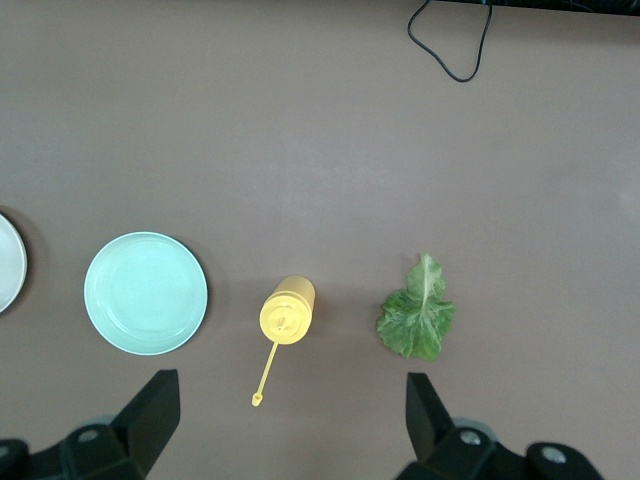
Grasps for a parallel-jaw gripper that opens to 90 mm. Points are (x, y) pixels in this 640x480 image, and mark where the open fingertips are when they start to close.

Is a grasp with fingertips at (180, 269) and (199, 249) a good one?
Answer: Yes

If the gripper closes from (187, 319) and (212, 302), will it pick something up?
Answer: No

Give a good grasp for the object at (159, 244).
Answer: [[137, 355], [138, 327]]

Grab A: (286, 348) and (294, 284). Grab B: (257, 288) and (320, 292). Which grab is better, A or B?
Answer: A

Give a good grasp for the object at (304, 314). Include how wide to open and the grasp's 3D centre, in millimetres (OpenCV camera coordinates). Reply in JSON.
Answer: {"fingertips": [[257, 301], [315, 330]], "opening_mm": 80, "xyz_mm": [-45, 92, 481]}

